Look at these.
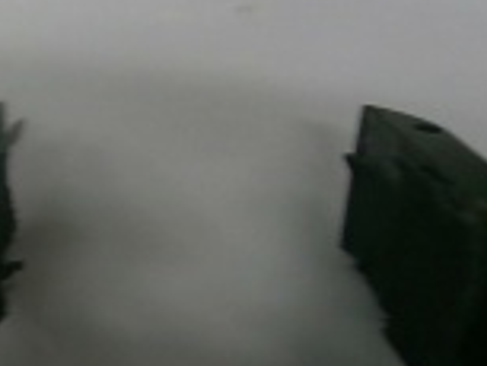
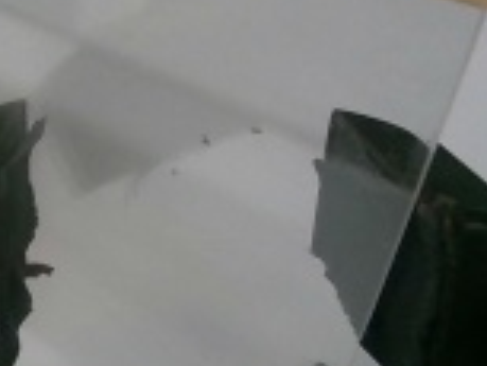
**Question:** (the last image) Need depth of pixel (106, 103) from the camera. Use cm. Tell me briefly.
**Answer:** Looking through the camera, pixel (106, 103) is about 8.9 centimeters away.

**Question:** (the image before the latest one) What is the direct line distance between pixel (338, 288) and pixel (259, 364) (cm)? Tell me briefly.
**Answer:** Measured point to point, pixel (338, 288) and pixel (259, 364) are 1.8 centimeters apart.

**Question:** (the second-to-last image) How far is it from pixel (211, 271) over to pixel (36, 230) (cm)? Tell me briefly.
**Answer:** Straight-line distance, pixel (211, 271) to pixel (36, 230): 2.9 centimeters.

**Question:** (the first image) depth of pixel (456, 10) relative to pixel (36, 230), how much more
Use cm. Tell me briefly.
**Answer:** Relative to the camera, pixel (456, 10) is deeper than pixel (36, 230) by 3.4 centimeters.

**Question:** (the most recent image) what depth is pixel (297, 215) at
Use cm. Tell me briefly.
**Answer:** Pixel (297, 215) is at a depth of 8.5 centimeters.

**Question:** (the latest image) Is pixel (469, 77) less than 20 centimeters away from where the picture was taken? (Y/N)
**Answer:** N

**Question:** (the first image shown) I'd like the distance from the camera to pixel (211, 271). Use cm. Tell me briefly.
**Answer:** Pixel (211, 271) lies at roughly 11.2 centimeters from the camera.

